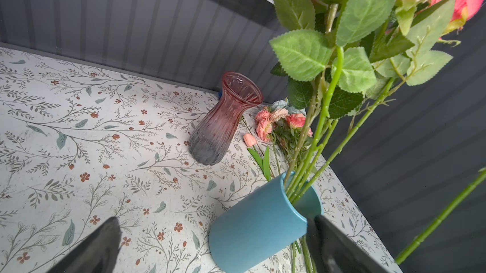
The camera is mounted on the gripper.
Answer false or true: in the wrist camera view, the gripper is to the left of the blue vase.

true

A stop to keep the blue vase from being dragged toward the gripper should go on which side of the blue vase, left or right, in the camera's view?

left

